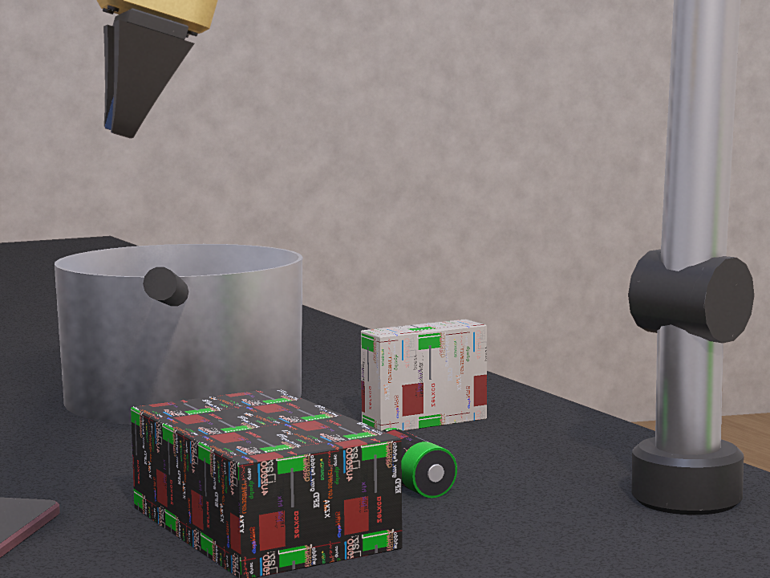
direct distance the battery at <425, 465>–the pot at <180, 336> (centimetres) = 27
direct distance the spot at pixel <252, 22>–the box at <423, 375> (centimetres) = 324
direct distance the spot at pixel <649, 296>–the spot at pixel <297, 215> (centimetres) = 347
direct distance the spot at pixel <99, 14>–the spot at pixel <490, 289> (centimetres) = 135
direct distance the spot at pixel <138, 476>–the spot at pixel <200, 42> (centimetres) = 341
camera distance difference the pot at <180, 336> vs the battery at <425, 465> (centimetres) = 19
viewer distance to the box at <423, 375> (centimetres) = 117
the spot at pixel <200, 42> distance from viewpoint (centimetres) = 427
